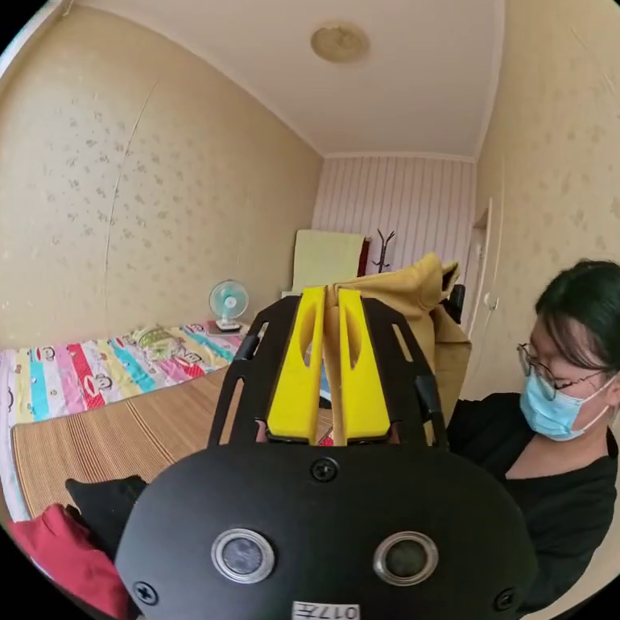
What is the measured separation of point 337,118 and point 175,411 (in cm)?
366.7

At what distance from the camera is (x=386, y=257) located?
3426 mm

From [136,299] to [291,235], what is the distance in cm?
250.8

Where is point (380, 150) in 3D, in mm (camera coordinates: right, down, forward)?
(1124, -2647, 3075)

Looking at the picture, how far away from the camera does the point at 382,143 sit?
285.5 cm

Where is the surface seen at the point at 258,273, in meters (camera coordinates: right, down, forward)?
(-0.748, -0.523, 3.234)

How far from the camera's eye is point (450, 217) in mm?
2825

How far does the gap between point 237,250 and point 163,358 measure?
1.675 m

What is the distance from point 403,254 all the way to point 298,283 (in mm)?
1777

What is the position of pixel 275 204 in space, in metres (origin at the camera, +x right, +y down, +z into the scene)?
(-0.532, -1.537, 3.119)

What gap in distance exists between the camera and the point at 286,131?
9.139 feet

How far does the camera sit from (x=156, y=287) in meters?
2.006

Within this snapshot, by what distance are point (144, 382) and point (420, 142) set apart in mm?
4227

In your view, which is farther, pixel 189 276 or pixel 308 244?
pixel 308 244

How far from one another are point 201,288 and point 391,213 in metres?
2.973

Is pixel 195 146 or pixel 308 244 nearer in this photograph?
pixel 195 146

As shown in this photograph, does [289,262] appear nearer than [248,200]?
No

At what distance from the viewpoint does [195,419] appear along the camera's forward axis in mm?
1096

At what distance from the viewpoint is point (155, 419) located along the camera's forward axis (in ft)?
3.247

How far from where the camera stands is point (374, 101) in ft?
6.331

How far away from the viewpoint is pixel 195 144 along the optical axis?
1.829m
